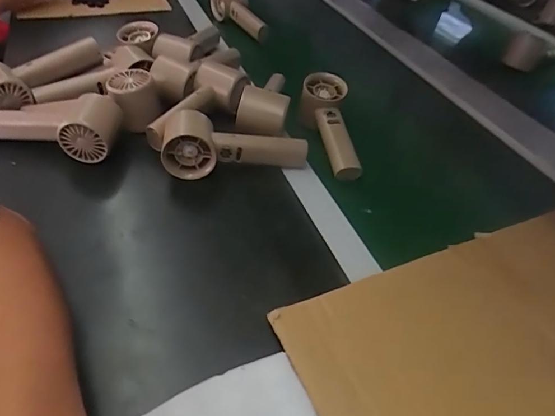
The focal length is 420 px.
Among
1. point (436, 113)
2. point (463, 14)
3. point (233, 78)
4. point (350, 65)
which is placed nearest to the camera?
point (233, 78)

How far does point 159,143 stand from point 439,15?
1.130 metres

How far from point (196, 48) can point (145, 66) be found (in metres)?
0.095

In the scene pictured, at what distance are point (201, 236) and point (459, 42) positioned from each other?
1.346 m

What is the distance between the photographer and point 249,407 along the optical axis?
0.904 feet

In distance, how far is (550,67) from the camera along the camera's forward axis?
0.855m

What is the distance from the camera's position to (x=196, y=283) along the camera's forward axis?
365 mm

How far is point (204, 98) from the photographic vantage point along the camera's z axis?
0.537m

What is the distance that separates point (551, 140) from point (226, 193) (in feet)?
1.734

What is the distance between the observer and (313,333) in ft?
1.070

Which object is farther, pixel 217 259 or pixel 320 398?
pixel 217 259

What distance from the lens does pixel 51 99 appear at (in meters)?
0.523

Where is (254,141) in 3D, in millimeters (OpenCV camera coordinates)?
(-26, -74, 473)

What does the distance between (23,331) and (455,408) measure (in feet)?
0.927

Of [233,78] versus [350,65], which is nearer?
[233,78]

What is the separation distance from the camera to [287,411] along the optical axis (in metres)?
0.276

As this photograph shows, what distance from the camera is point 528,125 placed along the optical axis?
0.680m

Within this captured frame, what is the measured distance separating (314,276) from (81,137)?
0.286m

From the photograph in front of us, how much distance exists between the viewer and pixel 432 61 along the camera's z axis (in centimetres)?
90.6

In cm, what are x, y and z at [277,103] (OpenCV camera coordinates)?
(0.0, -12.2, 50.5)

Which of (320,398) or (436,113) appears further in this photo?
(436,113)

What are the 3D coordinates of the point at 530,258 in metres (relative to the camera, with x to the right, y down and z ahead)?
(0.234, 0.048, 0.391)

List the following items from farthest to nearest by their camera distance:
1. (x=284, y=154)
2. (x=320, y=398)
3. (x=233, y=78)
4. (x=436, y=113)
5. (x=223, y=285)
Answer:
(x=436, y=113) → (x=233, y=78) → (x=284, y=154) → (x=223, y=285) → (x=320, y=398)
